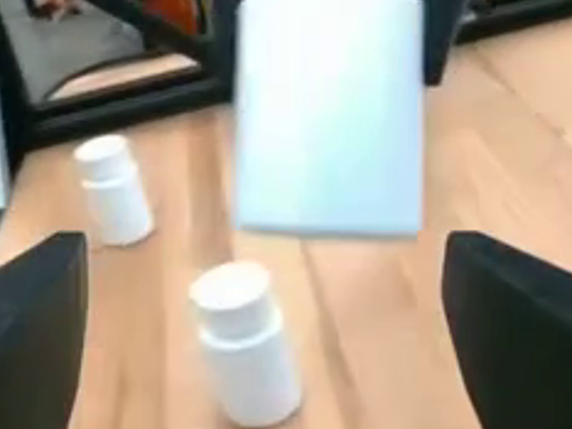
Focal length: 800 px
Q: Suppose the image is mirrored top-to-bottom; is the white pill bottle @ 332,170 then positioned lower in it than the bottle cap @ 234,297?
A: yes
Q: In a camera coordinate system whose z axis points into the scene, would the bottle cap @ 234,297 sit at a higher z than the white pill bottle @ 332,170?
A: yes
